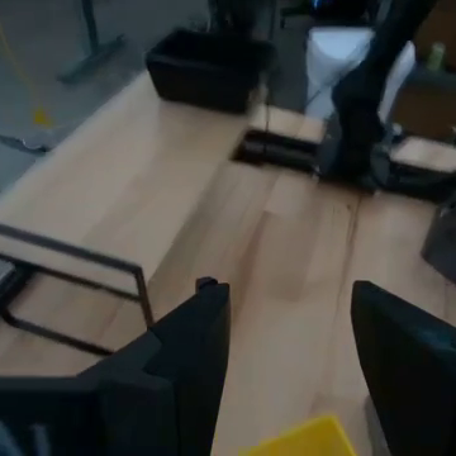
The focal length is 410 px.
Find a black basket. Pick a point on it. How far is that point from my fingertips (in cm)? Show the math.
Where the fingertips would meet: pixel (299, 304), depth ≈ 11.0 cm
Black basket: pixel (205, 67), depth ≈ 53.2 cm
Ahead = object depth − fingertip depth = 53.2 − 11.0 = 42.2 cm
Right of the fingertips ≈ -8.2 cm
Down from the fingertips ≈ -23.3 cm
Total distance = √(ahead² + right² + down²) = √(42.2² + (-8.2)² + (-23.3)²) = 48.9 cm
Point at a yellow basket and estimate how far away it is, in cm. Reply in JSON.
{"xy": [316, 438], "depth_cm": 38.7}
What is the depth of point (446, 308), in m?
0.542
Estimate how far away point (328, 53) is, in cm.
179.6
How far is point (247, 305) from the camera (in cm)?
52.6
